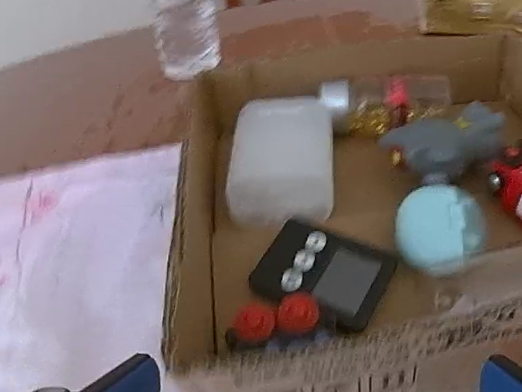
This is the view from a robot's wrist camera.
Q1. Is the white plastic container @ (x=281, y=162) over 3 cm wide? Answer yes or no.
A1. Yes

Q2. camera frame: the location of the white plastic container @ (x=281, y=162) relative to the pill bottle @ (x=387, y=98), as left/right, up/down, forward/back distances? I need it in cm.
A2. Left: 6.8 cm / down: 5.2 cm / back: 5.2 cm

Q3. In the picture, would the grey toy be moved right or left to get to the white plastic container @ (x=281, y=162)?
A3. Left

Q4. Left or right: which way does the cardboard box @ (x=465, y=368) travel to reach the white plastic container @ (x=281, y=162) in this shot?
A4. Left

Q5. From the camera's view, to reach the grey toy, which way must the black timer travel horizontally?
A5. Right

Q6. To reach the light blue round case @ (x=439, y=224), does the black timer need to go left or right, judging by the image?
A6. Right

Q7. The cardboard box @ (x=465, y=368) is fixed in place. Closer to the camera or farther from it: which way does the pill bottle have to go to reach it?
A7. Closer

